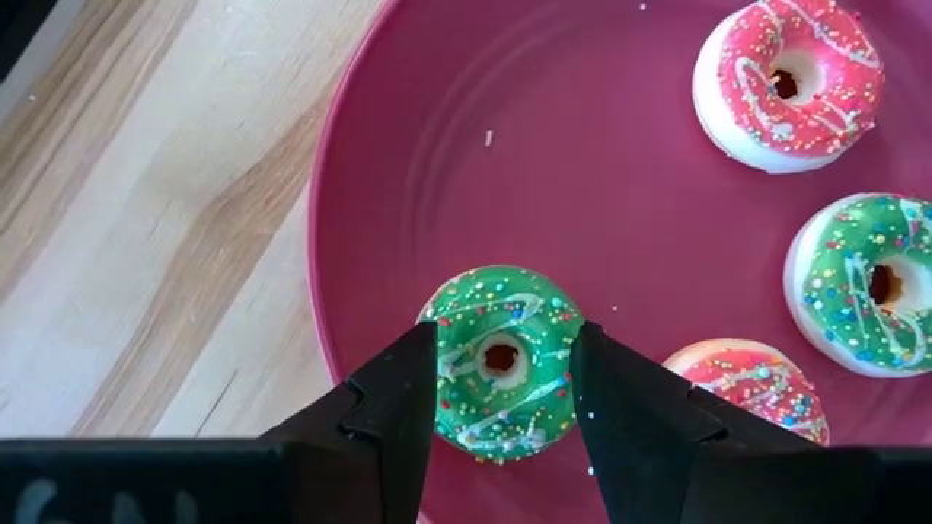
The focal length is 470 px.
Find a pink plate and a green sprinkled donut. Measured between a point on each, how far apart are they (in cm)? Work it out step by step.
Pink plate: pixel (600, 197), depth ≈ 13.8 cm
Green sprinkled donut: pixel (859, 261), depth ≈ 12.1 cm
Gap across the image ≈ 6.6 cm
Depth gap = 13.8 − 12.1 = 1.7 cm
Total distance = √(gap across the image² + depth gap²) = √(6.6² + 1.7²) = 6.8 cm
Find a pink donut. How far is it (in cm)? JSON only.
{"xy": [788, 77], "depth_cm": 13.1}
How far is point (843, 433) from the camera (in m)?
0.133
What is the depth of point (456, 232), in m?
0.135
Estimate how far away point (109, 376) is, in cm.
13.5
